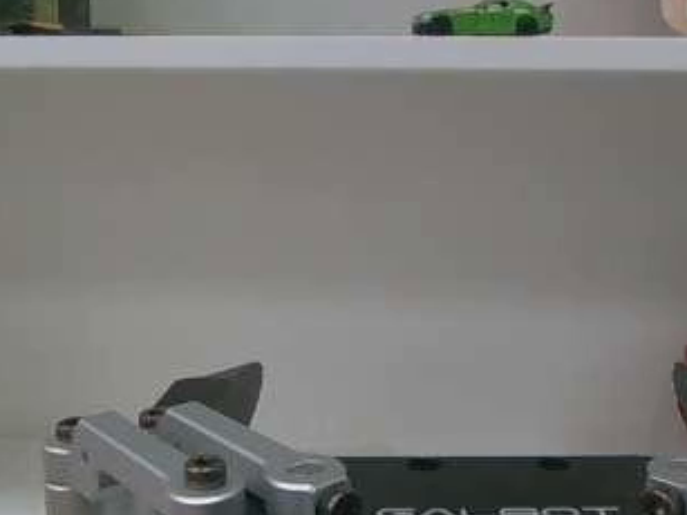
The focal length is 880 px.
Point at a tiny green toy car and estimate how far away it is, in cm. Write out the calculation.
Location: (497, 14)
Opposite edges: (417, 16), (551, 16)
Span in pixels = 551 - 417 = 134 px
Actual span ~ 7.8 cm
Distance = focal length * actual span / span in pixels = 880 * 7.8 / 134 = 51.2 cm
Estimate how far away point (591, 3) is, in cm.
71.0
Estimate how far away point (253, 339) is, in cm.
76.5
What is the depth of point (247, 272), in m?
0.759
